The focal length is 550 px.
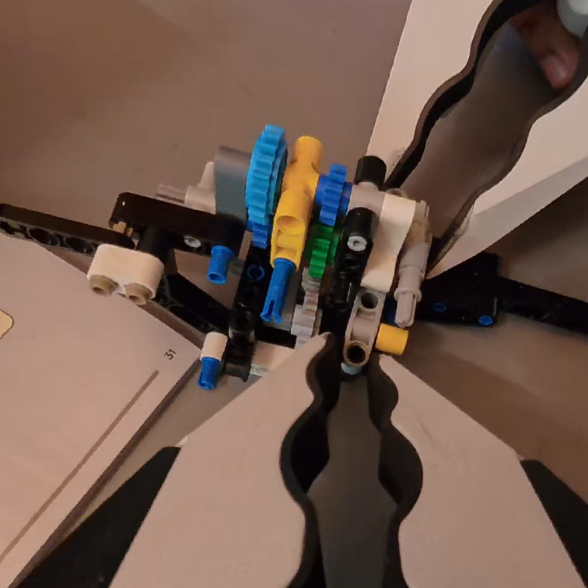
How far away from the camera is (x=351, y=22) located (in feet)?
0.833

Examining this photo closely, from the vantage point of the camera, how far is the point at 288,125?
0.726ft

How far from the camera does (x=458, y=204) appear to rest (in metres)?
0.211

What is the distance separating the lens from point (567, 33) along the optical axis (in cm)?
19.7

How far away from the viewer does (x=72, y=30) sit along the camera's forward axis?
9.13 inches

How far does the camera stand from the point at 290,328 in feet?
0.487

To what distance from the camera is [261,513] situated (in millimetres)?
79

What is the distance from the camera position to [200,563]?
0.071 meters

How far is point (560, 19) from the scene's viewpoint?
0.646ft
